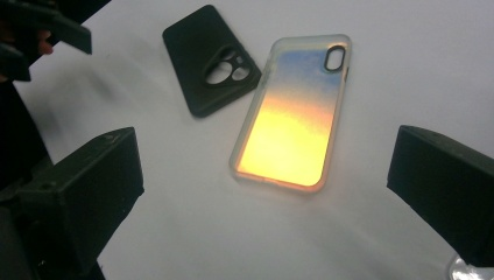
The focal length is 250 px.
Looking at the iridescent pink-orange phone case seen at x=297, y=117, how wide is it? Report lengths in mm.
About 76 mm

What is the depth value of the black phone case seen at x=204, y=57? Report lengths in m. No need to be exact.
About 0.27 m

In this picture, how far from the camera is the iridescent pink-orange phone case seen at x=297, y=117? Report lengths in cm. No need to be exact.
About 21 cm

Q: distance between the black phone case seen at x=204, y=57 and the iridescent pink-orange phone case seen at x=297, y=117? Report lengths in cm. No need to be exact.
About 13 cm

